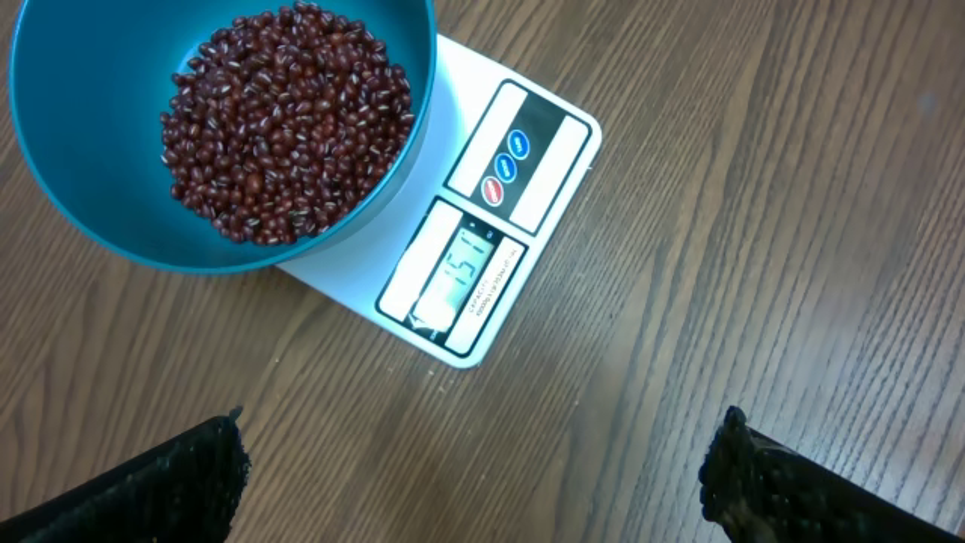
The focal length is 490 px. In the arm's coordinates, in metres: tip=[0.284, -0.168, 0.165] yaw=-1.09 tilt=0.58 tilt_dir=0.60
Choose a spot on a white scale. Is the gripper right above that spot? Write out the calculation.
White scale: at (566, 151)
Spot straight below the gripper: (507, 373)
Error right in the image ≈ 0.031 m
Error up in the image ≈ 0.117 m
Image right, in the arm's axes = (cos(yaw), sin(yaw)) = (cos(-1.09), sin(-1.09)) = (0.462, -0.887)
Image up, in the arm's axes = (-sin(yaw), cos(yaw)) = (0.887, 0.462)
Move = error right × image right + error up × image up = 0.031 × (0.462, -0.887) + 0.117 × (0.887, 0.462) = (0.118, 0.027) m
Target = tip + move = (0.284, -0.168) + (0.118, 0.027) = (0.402, -0.141) m
Distance to move = √(0.118² + 0.027²) = 0.121 m
Lined up (within 0.02 m)? 0.121 ≥ 0.02, so no
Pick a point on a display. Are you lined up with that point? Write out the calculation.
Display: at (460, 272)
Spot straight below the gripper: (507, 373)
Error right in the image ≈ -0.023 m
Error up in the image ≈ 0.053 m
Image right, in the arm's axes = (cos(yaw), sin(yaw)) = (cos(-1.09), sin(-1.09)) = (0.462, -0.887)
Image up, in the arm's axes = (-sin(yaw), cos(yaw)) = (0.887, 0.462)
Move = error right × image right + error up × image up = -0.023 × (0.462, -0.887) + 0.053 × (0.887, 0.462) = (0.036, 0.045) m
Target = tip + move = (0.284, -0.168) + (0.036, 0.045) = (0.320, -0.123) m
Distance to move = √(0.036² + 0.045²) = 0.058 m
Lined up (within 0.02 m)? 0.058 ≥ 0.02, so no
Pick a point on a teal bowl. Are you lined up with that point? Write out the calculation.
Teal bowl: at (91, 227)
Spot straight below the gripper: (507, 373)
Error right in the image ≈ -0.150 m
Error up in the image ≈ 0.059 m
Image right, in the arm's axes = (cos(yaw), sin(yaw)) = (cos(-1.09), sin(-1.09)) = (0.462, -0.887)
Image up, in the arm's axes = (-sin(yaw), cos(yaw)) = (0.887, 0.462)
Move = error right × image right + error up × image up = -0.150 × (0.462, -0.887) + 0.059 × (0.887, 0.462) = (-0.017, 0.160) m
Target = tip + move = (0.284, -0.168) + (-0.017, 0.160) = (0.267, -0.008) m
Distance to move = √((-0.017)² + 0.160²) = 0.161 m
Lined up (within 0.02 m)? 0.161 ≥ 0.02, so no
